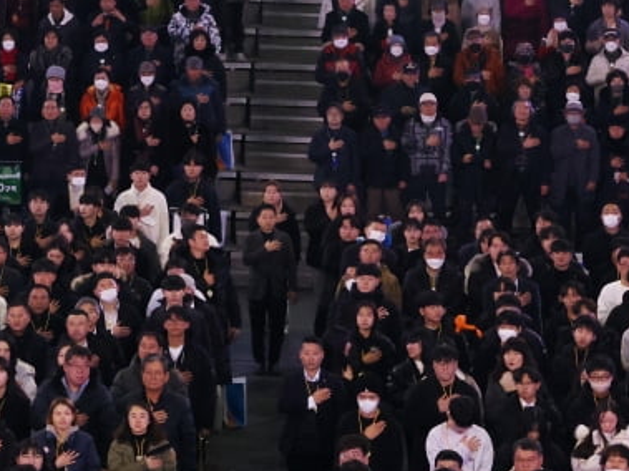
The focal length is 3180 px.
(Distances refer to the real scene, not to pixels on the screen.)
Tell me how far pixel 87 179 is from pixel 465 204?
3096 mm

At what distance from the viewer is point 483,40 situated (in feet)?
90.0

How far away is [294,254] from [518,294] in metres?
2.81

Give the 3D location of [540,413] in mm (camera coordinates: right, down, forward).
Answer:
(1355, 1074, 19298)

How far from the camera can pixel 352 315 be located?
21099 millimetres

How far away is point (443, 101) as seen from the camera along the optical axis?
2689 cm

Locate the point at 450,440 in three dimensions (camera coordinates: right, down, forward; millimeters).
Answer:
(798, 1206, 18823)

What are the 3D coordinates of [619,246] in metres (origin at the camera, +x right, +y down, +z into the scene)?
(2.23, 0.08, 23.48)

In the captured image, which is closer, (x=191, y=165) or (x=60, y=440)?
(x=60, y=440)

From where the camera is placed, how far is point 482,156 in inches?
1027

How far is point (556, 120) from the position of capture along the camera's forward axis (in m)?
26.6

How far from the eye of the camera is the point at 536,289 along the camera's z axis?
22.2 meters

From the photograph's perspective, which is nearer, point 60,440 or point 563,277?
point 60,440

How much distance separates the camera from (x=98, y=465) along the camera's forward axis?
18.0 m

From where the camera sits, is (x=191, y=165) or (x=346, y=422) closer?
(x=346, y=422)

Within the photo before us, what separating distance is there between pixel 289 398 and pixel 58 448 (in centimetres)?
239

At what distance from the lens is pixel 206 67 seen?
88.0ft

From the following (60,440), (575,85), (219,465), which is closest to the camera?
(60,440)

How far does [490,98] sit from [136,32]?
126 inches

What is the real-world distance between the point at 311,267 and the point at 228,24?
4005mm

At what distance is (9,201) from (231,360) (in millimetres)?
3021

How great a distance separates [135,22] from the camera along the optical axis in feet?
91.4

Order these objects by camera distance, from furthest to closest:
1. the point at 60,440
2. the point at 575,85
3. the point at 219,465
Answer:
1. the point at 575,85
2. the point at 219,465
3. the point at 60,440
